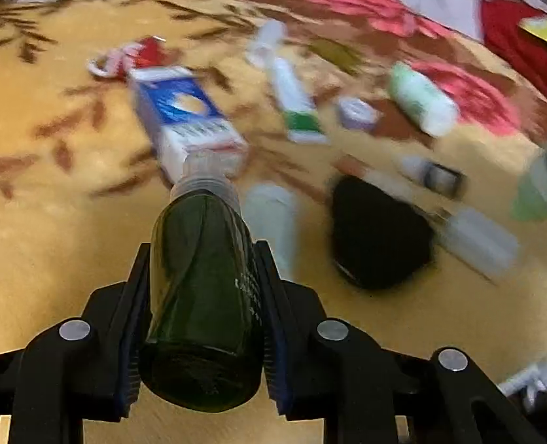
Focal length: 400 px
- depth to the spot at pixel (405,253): 0.18 metres
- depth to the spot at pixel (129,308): 0.09 metres
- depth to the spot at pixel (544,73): 0.57 metres
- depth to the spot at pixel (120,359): 0.07 metres
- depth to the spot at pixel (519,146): 0.43 metres
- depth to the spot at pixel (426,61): 0.54 metres
